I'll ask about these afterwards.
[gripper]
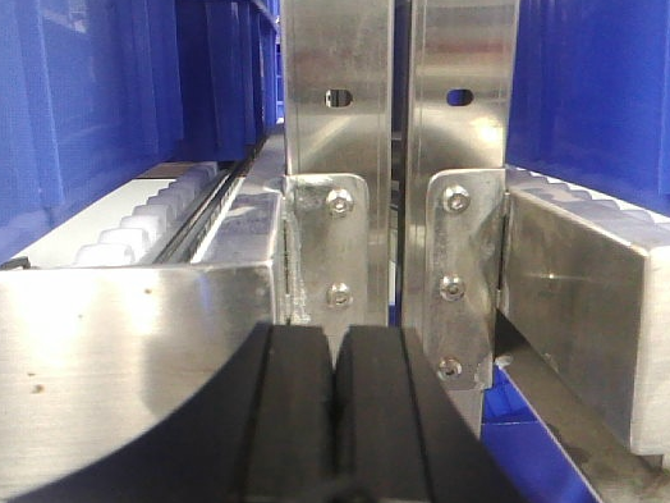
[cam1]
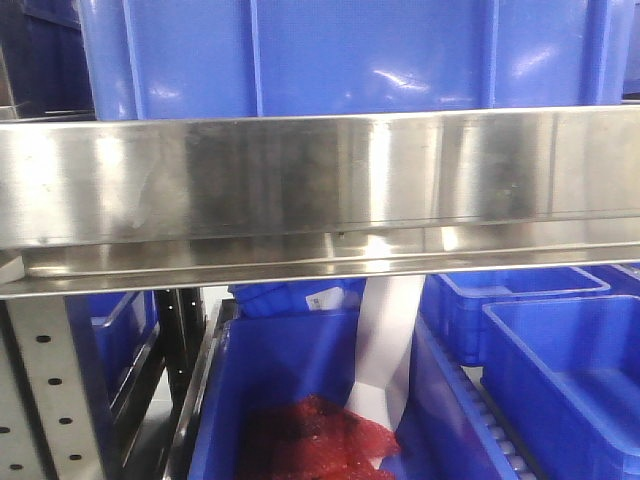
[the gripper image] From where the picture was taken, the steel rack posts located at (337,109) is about 28cm away.
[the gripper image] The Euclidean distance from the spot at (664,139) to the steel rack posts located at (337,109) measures 17cm.
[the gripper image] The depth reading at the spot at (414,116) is 28cm.
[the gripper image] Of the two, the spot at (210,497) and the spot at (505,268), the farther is the spot at (505,268).
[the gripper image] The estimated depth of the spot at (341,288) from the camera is 30cm.
